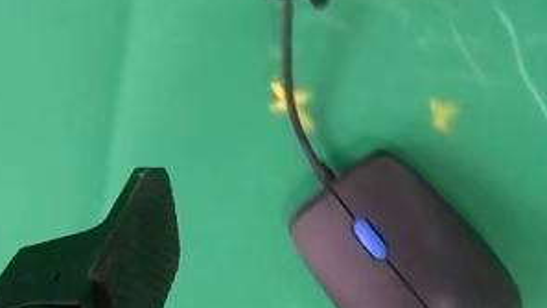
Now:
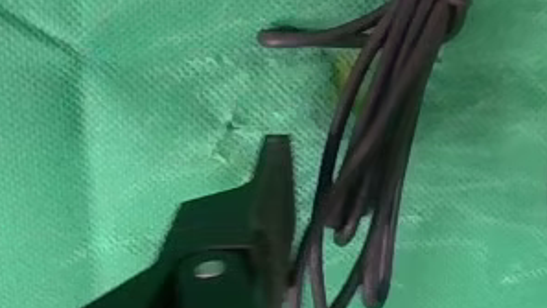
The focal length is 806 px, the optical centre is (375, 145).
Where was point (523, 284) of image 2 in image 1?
[431, 48]
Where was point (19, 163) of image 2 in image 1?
out of view
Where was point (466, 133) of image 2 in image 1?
out of view
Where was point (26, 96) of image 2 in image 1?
out of view
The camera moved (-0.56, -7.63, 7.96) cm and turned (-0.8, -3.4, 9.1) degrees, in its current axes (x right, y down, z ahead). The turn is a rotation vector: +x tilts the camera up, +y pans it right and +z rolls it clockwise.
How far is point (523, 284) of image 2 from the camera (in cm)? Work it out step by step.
In image 1: (431, 48)
Lens distortion: small
Without the rotation = (431, 48) rotated by (0.8, 3.4, -9.1) degrees = (462, 25)
Shift in y = 25 - 284 = -259 px
Pixels from centre = 25 - 145 = -120 px
Depth = (focal length · move down - pixels from centre · move ahead) / shift = (806 · (-7.63) - (-120) · 7.96) / (-259) = (-6149.78 - (-955.2)) / (-259) = -5194.58 / (-259) = 20.1 cm
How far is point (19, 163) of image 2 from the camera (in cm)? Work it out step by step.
In image 1: out of view, so can't triangulate
Estimated depth ≈ 16.1 cm
